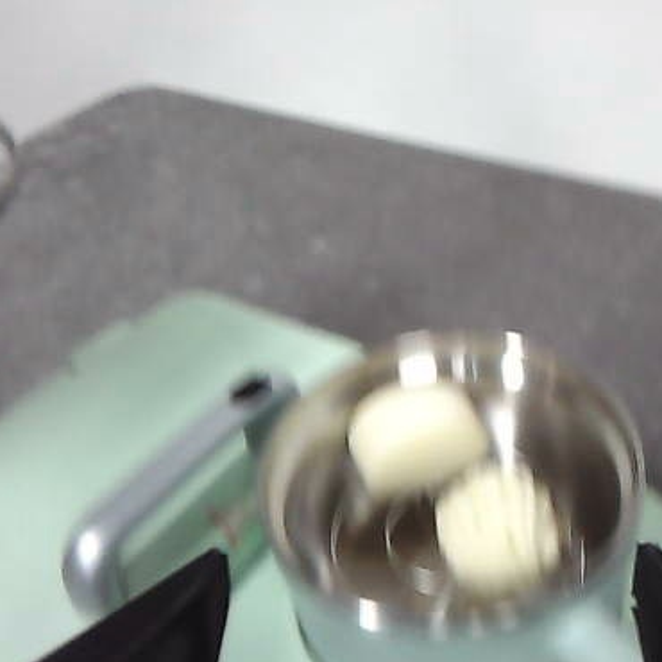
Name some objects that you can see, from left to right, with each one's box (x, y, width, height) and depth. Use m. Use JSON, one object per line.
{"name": "pale food piece", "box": [349, 383, 139, 116], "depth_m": 0.364}
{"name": "pale food piece", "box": [435, 463, 125, 135], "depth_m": 0.326}

